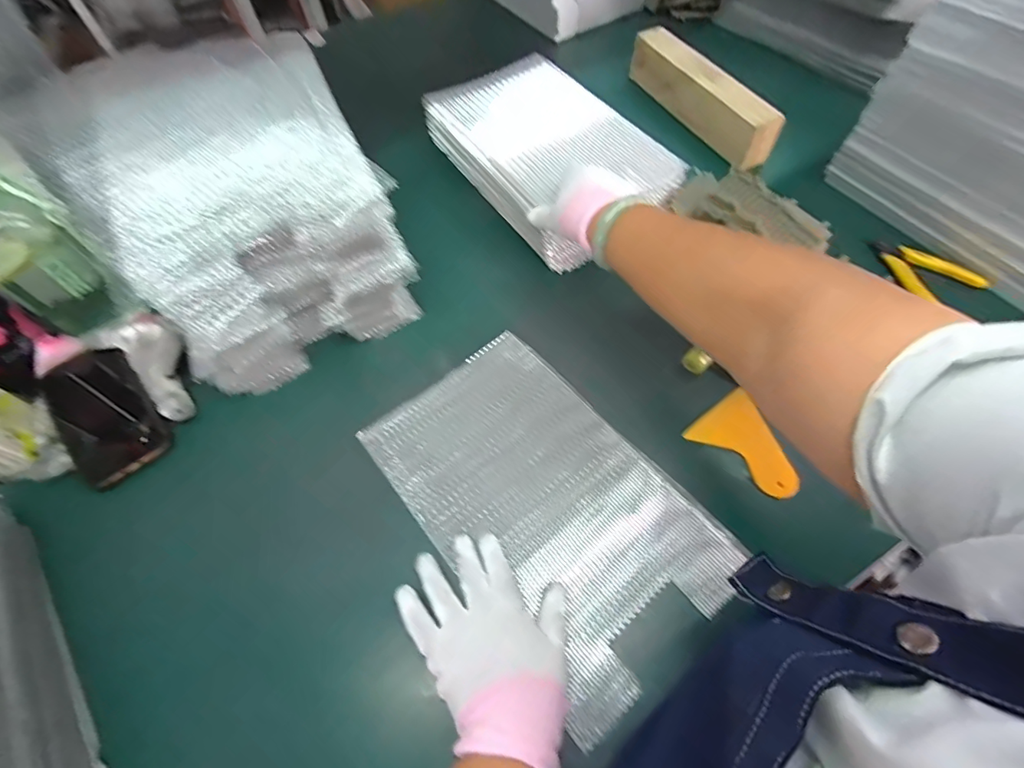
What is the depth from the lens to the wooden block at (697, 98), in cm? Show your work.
Edge pixels: (633, 50), (771, 150)
True size parallel to the image plane ≈ 24.7 cm
Size in the image = sqrt((771 - 633)^2 + (150 - 50)^2) = 170 px
Focal length ≈ 480 px
Depth = focal length * true size / size in the image = 480 * 24.7 / 170 = 69.7 cm
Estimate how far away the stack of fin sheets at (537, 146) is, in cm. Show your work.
Edge pixels: (426, 93), (583, 264)
True size parallel to the image plane ≈ 31.9 cm
Size in the image = sqrt((583 - 426)^2 + (264 - 93)^2) = 232 px
Depth = focal length * true size / size in the image = 480 * 31.9 / 232 = 66.0 cm
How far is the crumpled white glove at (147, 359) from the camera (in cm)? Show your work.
Edge pixels: (96, 329), (192, 417)
True size parallel to the image plane ≈ 14.0 cm
Size in the image = sqrt((192 - 96)^2 + (417 - 329)^2) = 130 px
Depth = focal length * true size / size in the image = 480 * 14.0 / 130 = 51.7 cm
